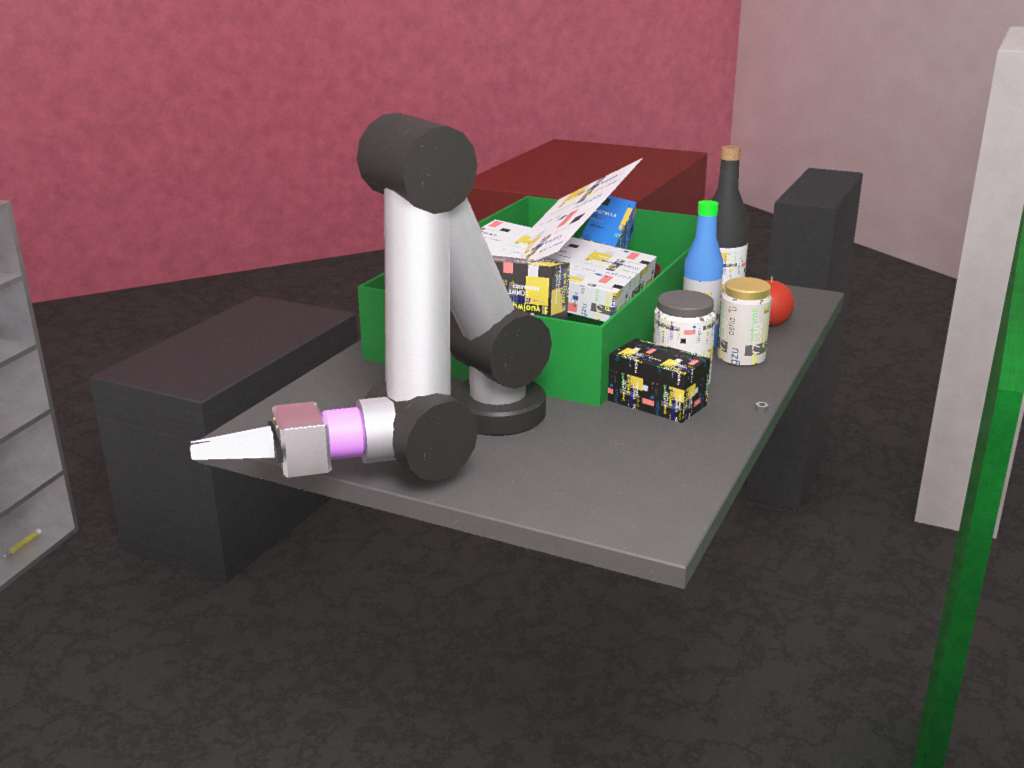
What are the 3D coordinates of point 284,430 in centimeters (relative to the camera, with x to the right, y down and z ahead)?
(-25.5, 5.2, 118.0)

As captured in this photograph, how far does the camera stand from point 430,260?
1232mm

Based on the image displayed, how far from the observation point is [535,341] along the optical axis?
1.39 metres

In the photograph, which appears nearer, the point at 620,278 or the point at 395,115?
the point at 395,115

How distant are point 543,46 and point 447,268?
13.955ft

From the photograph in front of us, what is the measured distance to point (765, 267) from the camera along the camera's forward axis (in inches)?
193.66

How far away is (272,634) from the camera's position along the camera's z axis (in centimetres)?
247.0

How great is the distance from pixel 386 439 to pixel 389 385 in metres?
0.07

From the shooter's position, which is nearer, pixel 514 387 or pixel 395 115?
pixel 395 115

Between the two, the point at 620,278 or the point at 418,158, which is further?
the point at 620,278

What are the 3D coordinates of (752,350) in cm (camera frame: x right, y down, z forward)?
(36.5, -5.1, 159.8)

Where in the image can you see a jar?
[744,321]

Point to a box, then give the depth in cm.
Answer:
(658, 379), 144.1 cm

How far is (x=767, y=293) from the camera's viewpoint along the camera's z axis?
1.57 meters

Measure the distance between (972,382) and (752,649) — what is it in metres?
0.91

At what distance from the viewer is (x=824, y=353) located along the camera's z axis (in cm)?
285.4

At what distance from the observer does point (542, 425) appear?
144.0cm

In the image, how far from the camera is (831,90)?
204.90 inches

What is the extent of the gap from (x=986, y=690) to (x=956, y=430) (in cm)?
72.9
